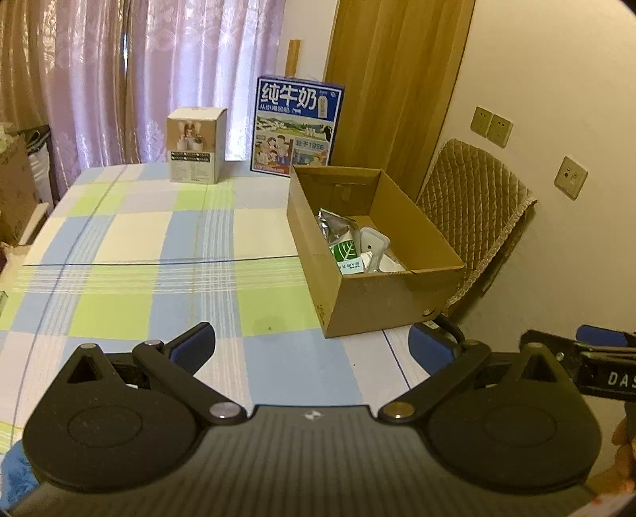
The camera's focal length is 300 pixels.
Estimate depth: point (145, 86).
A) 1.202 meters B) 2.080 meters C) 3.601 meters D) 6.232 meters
A
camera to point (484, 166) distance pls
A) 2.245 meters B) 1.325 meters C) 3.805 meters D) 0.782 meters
D
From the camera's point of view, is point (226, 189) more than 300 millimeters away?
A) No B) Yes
B
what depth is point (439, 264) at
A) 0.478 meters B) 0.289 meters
A
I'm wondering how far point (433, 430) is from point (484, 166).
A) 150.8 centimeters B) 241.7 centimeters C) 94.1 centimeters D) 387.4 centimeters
C
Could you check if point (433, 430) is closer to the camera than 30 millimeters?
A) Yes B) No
B
